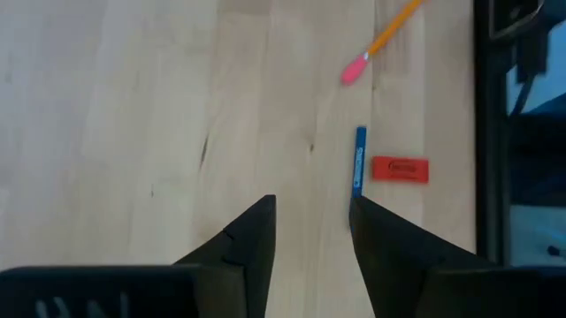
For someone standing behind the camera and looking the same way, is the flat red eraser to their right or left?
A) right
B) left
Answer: A
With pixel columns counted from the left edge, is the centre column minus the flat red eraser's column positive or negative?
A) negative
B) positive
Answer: A
